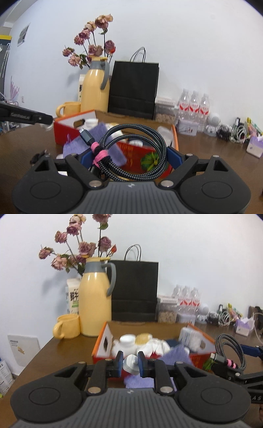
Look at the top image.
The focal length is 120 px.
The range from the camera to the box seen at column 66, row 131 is two hundred eighty-one millimetres.
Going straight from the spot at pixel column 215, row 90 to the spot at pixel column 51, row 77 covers one thousand three hundred five millimetres.
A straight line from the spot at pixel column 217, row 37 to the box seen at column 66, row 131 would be nine hundred fifty-one millimetres long.
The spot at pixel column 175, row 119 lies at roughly five hundred ninety-nine millimetres from the camera.
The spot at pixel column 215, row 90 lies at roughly five hundred ninety-six millimetres from the camera.
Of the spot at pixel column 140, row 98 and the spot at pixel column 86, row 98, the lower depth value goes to the spot at pixel column 86, row 98.
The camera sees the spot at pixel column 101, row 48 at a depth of five hundred forty-one millimetres.
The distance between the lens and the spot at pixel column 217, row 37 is five hundred eight millimetres.
